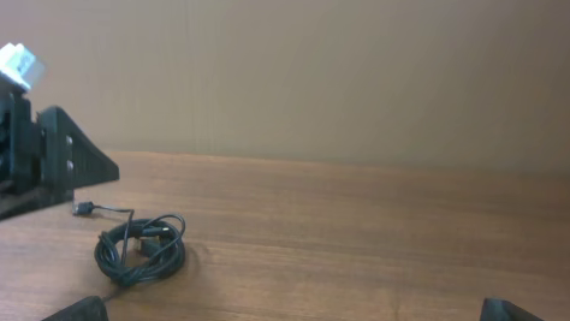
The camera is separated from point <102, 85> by 63.6 cm.
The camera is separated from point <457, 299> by 34.8 cm.
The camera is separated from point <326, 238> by 43.7 cm.
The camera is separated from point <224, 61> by 59.8 cm.
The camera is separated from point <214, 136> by 64.8 cm.
